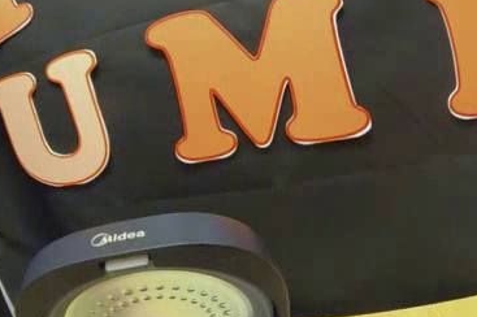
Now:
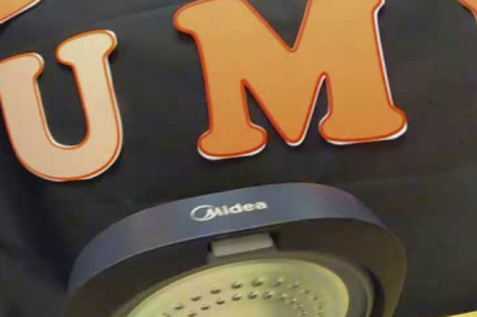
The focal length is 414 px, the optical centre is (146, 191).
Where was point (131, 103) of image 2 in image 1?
[115, 114]
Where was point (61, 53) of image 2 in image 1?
[50, 72]
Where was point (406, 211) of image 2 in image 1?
[375, 205]
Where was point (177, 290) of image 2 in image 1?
[94, 293]
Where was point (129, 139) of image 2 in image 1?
[115, 147]
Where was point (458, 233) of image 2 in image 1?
[430, 225]
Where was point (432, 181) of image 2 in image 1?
[399, 176]
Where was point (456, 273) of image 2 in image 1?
[432, 264]
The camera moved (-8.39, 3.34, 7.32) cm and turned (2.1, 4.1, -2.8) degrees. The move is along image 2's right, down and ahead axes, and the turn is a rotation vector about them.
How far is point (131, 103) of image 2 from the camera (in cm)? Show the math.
In image 1: (115, 114)
Lens distortion: too large to triangulate
Estimated depth ~ 72.9 cm
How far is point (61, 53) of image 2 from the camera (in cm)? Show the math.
In image 1: (50, 72)
Lens distortion: too large to triangulate
Estimated depth ~ 74.8 cm
